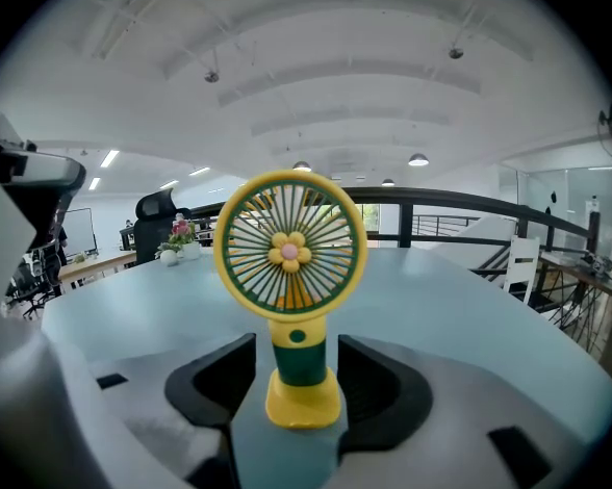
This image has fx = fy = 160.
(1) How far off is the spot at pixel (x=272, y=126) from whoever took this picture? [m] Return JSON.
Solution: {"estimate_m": 3.48}
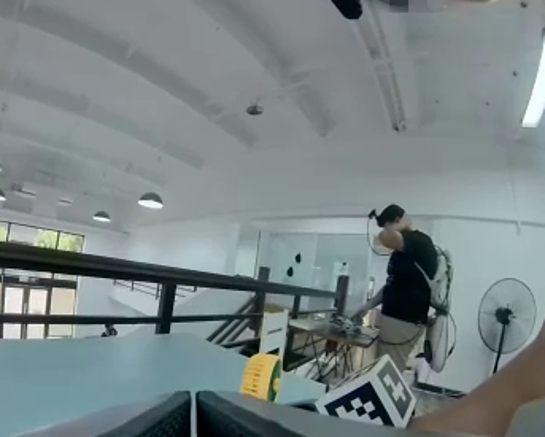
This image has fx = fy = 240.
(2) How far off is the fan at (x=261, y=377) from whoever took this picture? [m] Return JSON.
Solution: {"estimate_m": 0.26}
